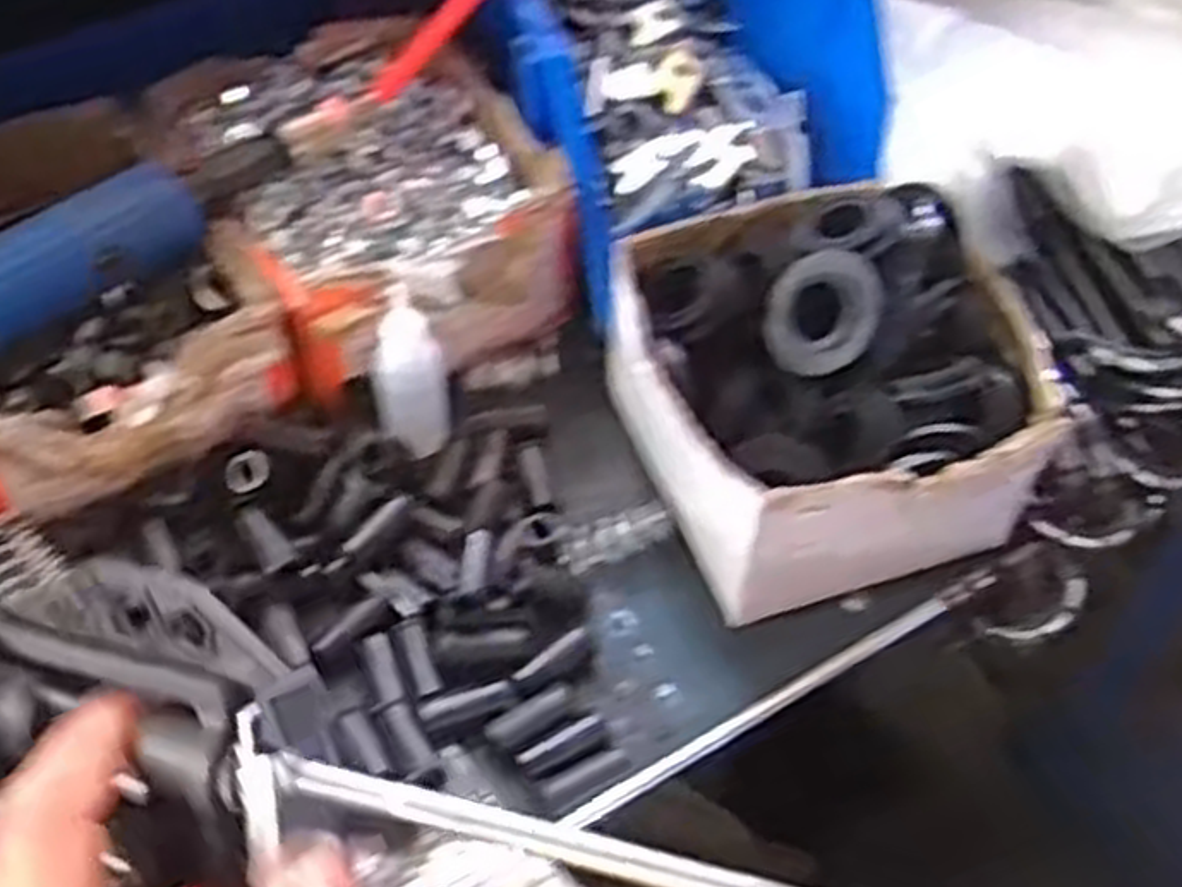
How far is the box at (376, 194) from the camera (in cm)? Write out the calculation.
Endpoints: (210, 60), (476, 368)
Actual span ~ 17.7 cm
Span in pixels = sqrt((476 - 210)**2 + (368 - 60)**2) = 407 px
Focal length ~ 1290 px
Depth = focal length * actual span / span in pixels = 1290 * 17.7 / 407 = 56.1 cm
